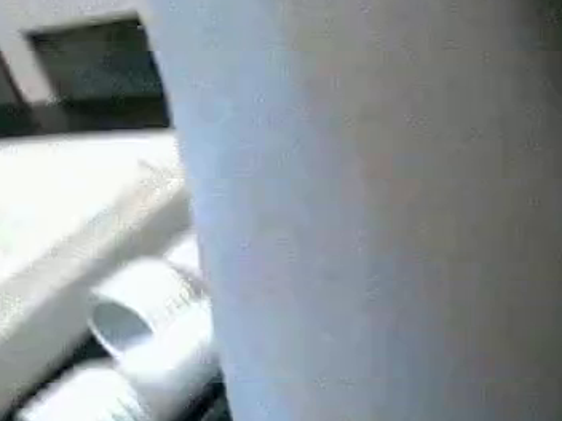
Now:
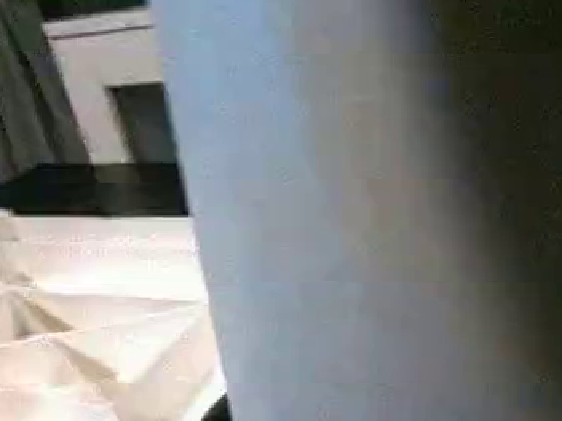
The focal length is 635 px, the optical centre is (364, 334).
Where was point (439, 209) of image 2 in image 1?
out of view
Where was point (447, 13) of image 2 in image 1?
out of view
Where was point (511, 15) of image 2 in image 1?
out of view
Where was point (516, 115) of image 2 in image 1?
out of view
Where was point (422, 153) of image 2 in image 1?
out of view
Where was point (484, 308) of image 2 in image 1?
out of view
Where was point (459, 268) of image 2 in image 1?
out of view
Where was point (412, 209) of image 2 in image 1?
out of view
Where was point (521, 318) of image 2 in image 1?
out of view
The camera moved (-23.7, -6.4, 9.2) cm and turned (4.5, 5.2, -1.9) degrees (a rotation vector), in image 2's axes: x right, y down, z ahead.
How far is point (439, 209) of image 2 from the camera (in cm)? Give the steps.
Match in image 1: out of view, so can't triangulate
Estimated depth ≈ 4.2 cm
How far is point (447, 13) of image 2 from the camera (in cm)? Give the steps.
Match in image 1: out of view, so can't triangulate
Estimated depth ≈ 3.6 cm
